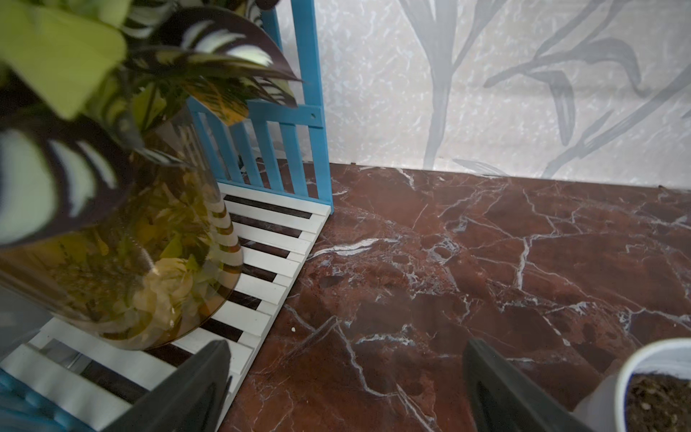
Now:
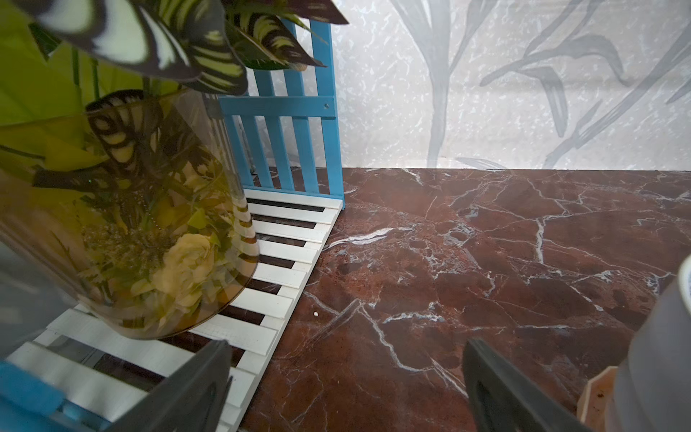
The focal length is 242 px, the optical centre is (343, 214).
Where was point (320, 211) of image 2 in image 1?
[307, 218]
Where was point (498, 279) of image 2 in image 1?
[474, 304]
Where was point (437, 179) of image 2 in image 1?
[430, 184]
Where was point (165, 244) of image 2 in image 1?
[142, 269]
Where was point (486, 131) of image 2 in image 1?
[487, 134]
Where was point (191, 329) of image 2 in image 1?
[173, 342]
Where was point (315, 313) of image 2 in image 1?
[293, 329]
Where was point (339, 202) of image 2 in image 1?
[327, 208]
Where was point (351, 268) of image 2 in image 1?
[332, 282]
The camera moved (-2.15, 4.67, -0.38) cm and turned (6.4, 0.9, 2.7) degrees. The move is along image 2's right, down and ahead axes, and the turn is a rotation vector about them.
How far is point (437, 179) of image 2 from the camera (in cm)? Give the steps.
Same point in image 1: (430, 184)
Lens distortion: small
Corrected for the turn = (430, 184) rotated by (-6.4, -0.9, -2.7) degrees = (424, 207)
Parallax in y = 207 - 179 = 28 px
Pixels from centre = 207 - 214 = -7 px
Depth = (focal length * move down - pixels from centre * move ahead) / parallax = (242 * 4.67 - (-7) * (-0.38)) / 28 = (1130.14 - 2.66) / 28 = 1127.48 / 28 = 40.3 cm
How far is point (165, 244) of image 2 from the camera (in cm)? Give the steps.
Same point in image 1: (142, 269)
Lens distortion: small
Corrected for the turn = (142, 269) rotated by (-6.4, -0.9, -2.7) degrees = (132, 309)
Parallax in y = 309 - 244 = 65 px
Pixels from centre = 309 - 214 = 95 px
Depth = (focal length * move down - pixels from centre * move ahead) / parallax = (242 * 4.67 - 95 * (-0.38)) / 65 = (1130.14 - (-36.1)) / 65 = 1166.24 / 65 = 17.9 cm
